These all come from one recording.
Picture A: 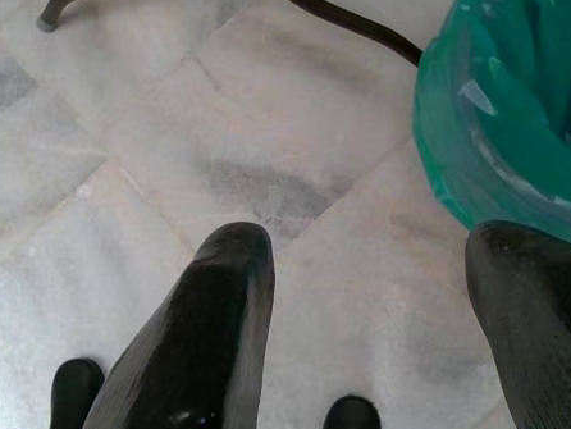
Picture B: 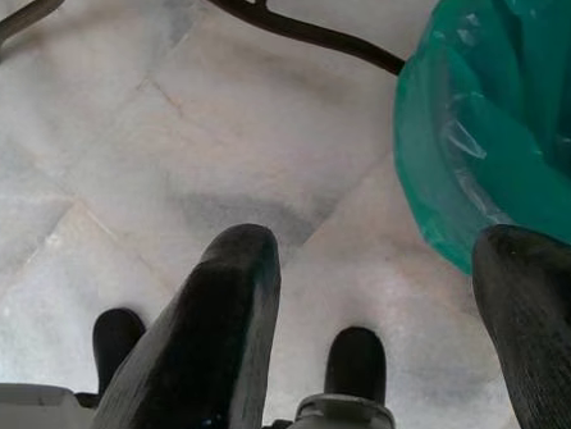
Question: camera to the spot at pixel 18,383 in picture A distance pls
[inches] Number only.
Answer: 27.2

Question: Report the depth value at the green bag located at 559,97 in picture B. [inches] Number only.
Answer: 17.7

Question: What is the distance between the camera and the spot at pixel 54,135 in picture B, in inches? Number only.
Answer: 28.8

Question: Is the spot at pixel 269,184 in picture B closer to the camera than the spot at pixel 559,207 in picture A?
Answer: No.

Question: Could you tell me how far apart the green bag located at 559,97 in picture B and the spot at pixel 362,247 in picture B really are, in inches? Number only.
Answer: 11.3

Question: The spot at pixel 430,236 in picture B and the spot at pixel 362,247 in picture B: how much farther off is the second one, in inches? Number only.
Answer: 8.3

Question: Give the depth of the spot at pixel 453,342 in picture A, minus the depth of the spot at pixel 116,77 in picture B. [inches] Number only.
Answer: -3.8

